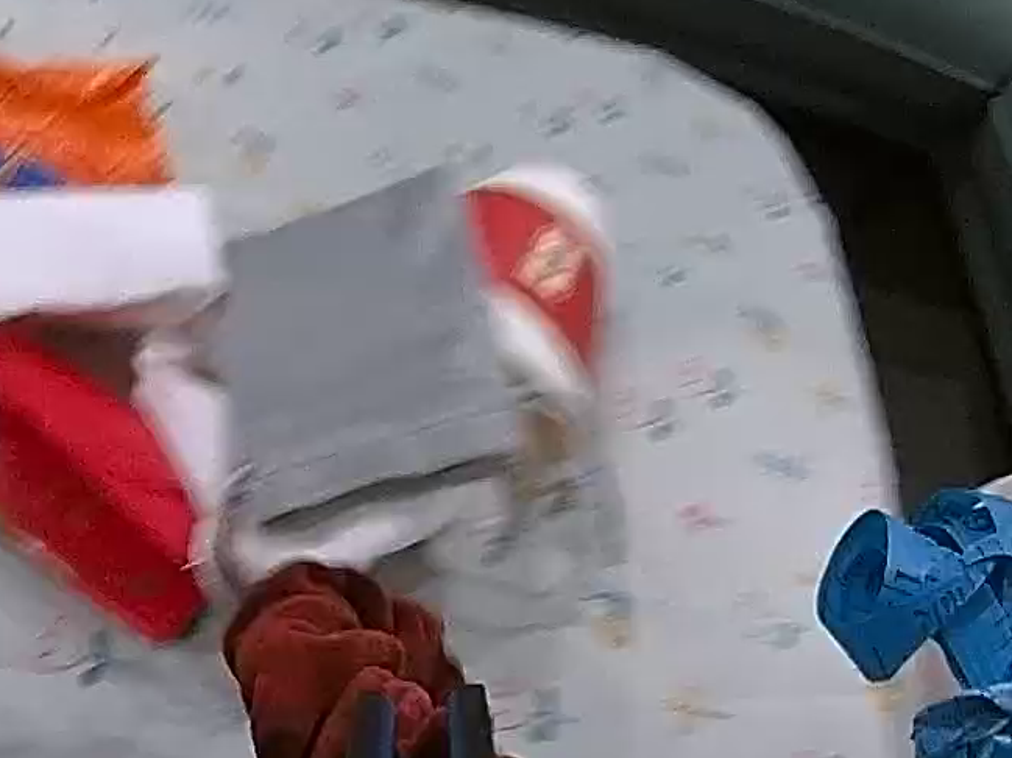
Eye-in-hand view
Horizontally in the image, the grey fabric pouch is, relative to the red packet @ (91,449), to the right.
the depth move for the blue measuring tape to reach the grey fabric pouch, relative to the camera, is farther
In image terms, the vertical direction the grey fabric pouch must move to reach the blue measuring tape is down.
